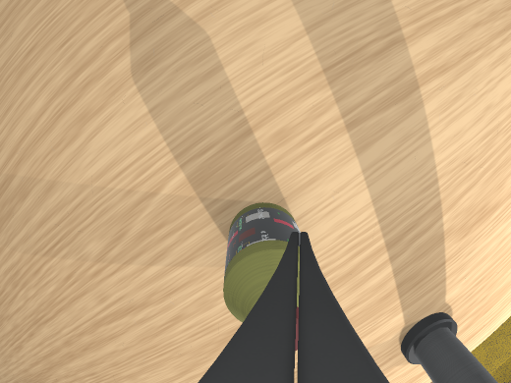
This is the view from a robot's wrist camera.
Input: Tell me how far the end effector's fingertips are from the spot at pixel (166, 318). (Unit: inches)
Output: 9 inches
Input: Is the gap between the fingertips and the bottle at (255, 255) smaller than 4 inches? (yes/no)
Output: yes
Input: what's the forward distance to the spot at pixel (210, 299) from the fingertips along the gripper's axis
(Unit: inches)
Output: 5 inches
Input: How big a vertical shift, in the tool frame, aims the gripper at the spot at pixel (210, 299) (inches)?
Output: down: 5 inches
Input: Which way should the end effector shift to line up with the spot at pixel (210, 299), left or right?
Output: left
